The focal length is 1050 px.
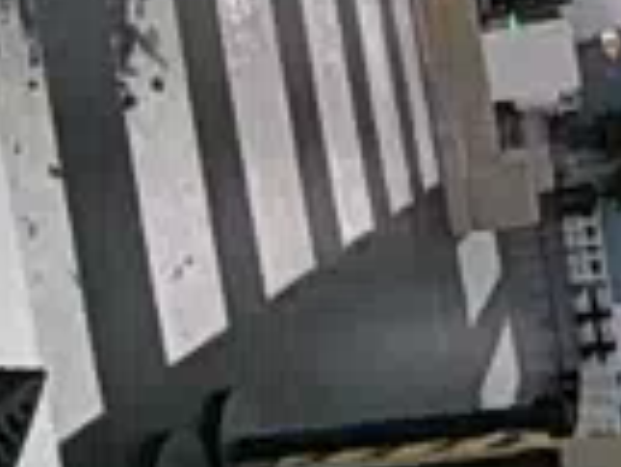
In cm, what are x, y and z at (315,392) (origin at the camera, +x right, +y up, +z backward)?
(2.6, -52.5, -361.3)

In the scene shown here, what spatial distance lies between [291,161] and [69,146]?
150.3cm

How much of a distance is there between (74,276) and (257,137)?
1275mm

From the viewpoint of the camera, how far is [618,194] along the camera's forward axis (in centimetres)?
1414.5

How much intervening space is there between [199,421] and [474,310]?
4.61 meters

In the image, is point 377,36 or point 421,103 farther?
point 421,103

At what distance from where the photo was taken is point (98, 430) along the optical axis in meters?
2.23

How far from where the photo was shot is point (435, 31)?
6902 millimetres

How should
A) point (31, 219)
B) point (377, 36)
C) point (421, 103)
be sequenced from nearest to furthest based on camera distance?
point (31, 219), point (377, 36), point (421, 103)

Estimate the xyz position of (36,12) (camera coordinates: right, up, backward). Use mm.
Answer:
(-562, 460, -2176)

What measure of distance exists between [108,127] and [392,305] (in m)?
2.63

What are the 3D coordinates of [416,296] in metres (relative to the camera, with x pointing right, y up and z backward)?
(0.546, -0.308, -5.339)

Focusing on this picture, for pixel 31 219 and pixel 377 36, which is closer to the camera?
pixel 31 219

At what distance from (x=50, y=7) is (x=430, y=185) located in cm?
411.3

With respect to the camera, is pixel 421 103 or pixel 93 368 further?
pixel 421 103

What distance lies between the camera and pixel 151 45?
8.812 feet

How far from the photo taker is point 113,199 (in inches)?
94.98

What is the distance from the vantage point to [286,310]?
3.42 metres

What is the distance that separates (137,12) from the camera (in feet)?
8.61

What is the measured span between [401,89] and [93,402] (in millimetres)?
3730

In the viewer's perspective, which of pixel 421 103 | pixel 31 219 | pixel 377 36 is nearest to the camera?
pixel 31 219

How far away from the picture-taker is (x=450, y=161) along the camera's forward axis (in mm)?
6667

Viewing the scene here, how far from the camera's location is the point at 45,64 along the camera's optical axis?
218.2 centimetres
